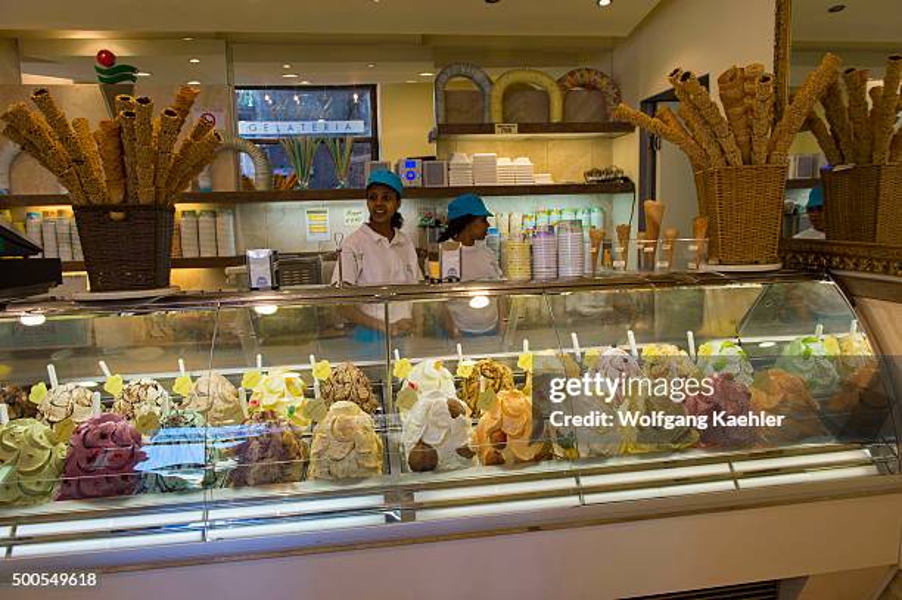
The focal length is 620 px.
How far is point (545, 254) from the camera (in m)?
2.244
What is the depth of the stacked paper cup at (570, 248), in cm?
223.4
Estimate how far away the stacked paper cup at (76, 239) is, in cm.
487.1
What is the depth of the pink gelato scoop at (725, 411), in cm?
194.4
